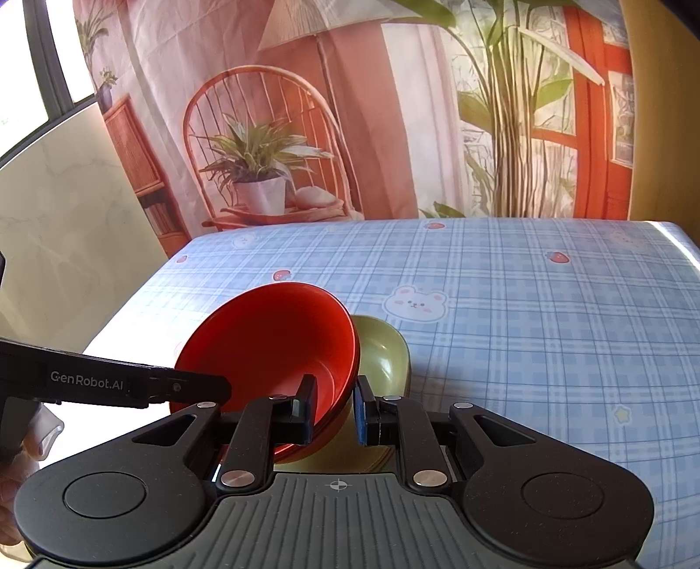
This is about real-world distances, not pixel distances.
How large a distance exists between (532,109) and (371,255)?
34.6 cm

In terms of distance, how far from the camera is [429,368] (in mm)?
268

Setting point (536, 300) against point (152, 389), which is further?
point (536, 300)

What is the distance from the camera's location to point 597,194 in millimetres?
375

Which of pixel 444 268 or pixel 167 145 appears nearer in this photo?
pixel 444 268

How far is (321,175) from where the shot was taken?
23.89 inches

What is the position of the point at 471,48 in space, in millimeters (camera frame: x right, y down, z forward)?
(202, -380, 335)

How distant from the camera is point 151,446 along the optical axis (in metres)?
0.061

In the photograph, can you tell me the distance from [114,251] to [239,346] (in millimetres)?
1097

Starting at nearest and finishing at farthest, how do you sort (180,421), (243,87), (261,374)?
1. (180,421)
2. (261,374)
3. (243,87)

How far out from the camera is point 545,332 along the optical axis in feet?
0.840

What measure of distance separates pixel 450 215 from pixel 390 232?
0.170m

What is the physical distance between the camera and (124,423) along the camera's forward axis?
283 mm

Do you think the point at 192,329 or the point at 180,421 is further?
the point at 192,329

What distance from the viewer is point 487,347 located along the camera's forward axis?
0.872ft

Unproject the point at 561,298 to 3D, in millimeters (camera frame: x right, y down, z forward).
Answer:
(234, -9, 279)

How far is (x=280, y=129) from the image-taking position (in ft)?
1.845

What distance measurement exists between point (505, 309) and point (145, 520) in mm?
325

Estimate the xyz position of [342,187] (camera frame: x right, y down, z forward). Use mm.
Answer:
(15, -233, 613)

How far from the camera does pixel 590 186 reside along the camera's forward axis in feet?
1.229

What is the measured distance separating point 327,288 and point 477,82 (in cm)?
38.9

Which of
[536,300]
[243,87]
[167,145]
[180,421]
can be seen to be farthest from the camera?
[167,145]

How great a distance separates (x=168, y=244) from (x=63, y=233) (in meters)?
0.421
